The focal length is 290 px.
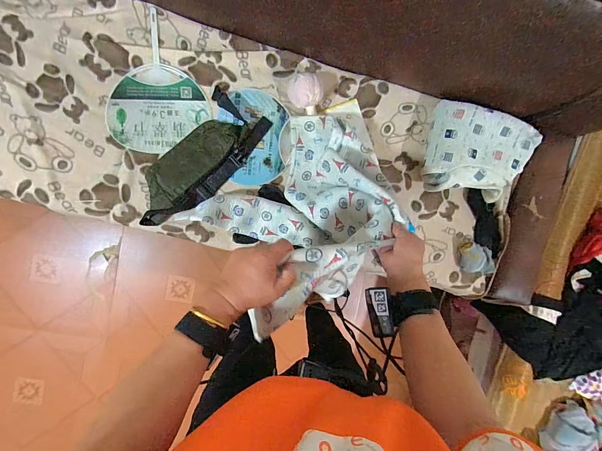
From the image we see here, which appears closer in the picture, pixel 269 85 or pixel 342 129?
pixel 342 129

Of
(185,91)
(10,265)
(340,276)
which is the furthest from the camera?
(10,265)

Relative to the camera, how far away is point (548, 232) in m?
0.83

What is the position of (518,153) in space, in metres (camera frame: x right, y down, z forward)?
(0.522, -0.174, 0.710)

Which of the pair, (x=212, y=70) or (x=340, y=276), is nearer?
(x=340, y=276)

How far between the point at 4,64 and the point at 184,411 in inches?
33.31

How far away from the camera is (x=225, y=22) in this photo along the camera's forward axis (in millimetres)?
697

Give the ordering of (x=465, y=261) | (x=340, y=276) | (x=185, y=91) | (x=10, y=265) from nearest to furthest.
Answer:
(x=340, y=276) → (x=185, y=91) → (x=465, y=261) → (x=10, y=265)

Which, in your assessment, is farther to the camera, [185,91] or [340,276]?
[185,91]

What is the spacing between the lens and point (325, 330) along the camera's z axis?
959 mm

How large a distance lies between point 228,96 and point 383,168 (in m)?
0.43

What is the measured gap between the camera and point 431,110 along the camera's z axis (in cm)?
77.2

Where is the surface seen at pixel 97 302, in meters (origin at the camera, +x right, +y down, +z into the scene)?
(-0.786, 0.298, 1.140)

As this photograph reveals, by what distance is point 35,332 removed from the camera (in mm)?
1122

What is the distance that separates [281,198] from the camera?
2.401 ft

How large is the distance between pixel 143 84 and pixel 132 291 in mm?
816

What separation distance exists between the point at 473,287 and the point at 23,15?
4.156ft

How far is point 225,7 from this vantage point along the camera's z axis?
0.68 m

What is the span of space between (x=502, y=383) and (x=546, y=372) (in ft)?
0.46

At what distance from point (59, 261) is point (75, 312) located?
8.10 inches

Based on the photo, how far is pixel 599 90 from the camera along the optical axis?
64.1 cm

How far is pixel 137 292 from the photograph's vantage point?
1171 mm

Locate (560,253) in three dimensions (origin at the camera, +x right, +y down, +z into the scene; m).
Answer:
(0.732, 0.078, 0.833)
